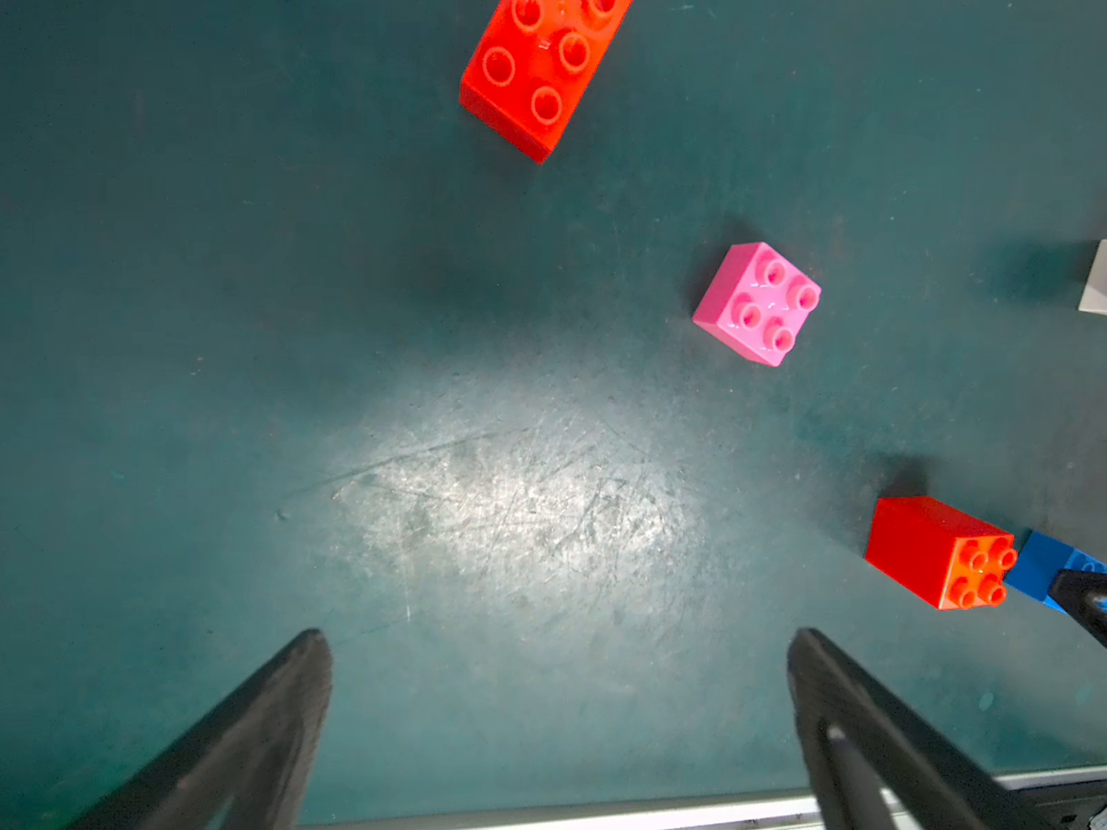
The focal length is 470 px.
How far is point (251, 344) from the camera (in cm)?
14.9
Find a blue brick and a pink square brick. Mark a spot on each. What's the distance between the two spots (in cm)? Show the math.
Blue brick: at (1045, 555), depth: about 24.2 cm
Pink square brick: at (760, 301), depth: about 16.5 cm
Difference in the image plane: about 21.2 cm
Depth difference = 24.2 - 16.5 = 7.7 cm
Distance = sqrt(difference in the image plane^2 + depth difference^2) = sqrt(21.2^2 + 7.7^2) = 22.6 cm
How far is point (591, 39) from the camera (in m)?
0.137
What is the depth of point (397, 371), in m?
0.161
